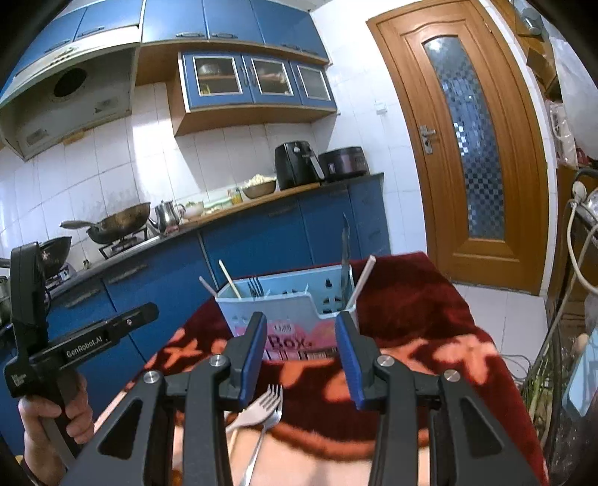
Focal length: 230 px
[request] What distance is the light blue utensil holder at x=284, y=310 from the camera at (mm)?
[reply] 278 mm
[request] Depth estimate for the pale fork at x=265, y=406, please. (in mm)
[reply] 227 mm
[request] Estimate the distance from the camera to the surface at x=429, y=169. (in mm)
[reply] 1164 mm
